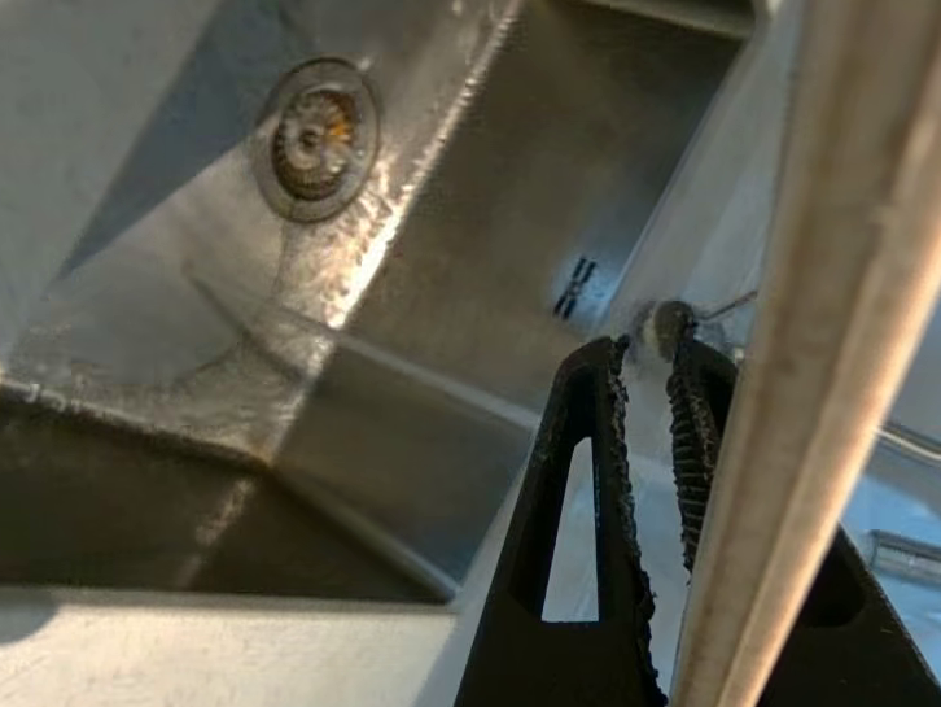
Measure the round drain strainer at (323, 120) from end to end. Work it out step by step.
True size ≈ 11.1 cm
Opposite edges: (286, 217), (346, 62)
Size in pixels = √((346 − 286)² + (217 − 62)²) = 166 px
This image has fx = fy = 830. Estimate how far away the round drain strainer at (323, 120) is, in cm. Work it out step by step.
Distance from the camera = focal length × true size / size in pixels = 830 × 11.1 / 166 = 55.5 cm
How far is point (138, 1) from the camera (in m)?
0.217
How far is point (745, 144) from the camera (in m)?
0.665
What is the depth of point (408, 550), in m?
0.589
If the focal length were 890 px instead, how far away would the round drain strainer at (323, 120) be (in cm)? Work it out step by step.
Distance from the camera = focal length × true size / size in pixels = 890 × 11.1 / 166 = 59.5 cm
